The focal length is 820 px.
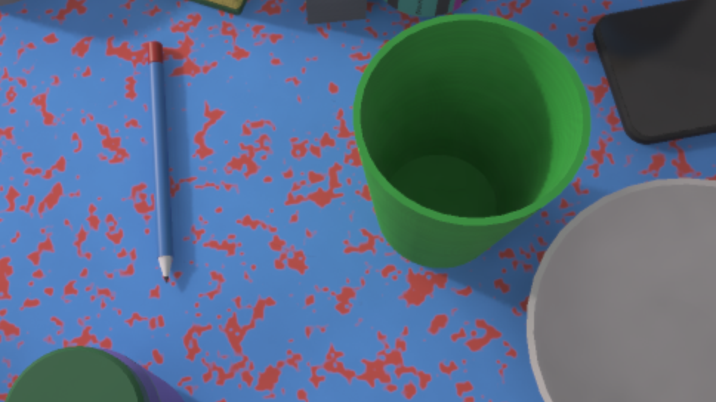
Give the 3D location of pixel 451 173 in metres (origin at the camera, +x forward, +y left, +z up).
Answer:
(0.440, -0.048, 0.014)

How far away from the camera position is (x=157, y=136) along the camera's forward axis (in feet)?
1.441

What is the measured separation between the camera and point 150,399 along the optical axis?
32.0 centimetres

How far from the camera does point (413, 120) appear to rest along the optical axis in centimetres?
40.6

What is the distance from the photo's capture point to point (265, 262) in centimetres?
42.5

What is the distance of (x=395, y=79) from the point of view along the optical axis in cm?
36.4

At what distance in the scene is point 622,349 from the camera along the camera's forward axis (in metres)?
0.410

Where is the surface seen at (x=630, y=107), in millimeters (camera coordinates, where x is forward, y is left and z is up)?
(450, -140, 49)

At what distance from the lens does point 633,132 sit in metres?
0.446

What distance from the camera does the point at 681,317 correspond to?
1.367ft

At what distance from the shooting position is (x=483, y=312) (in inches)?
16.50
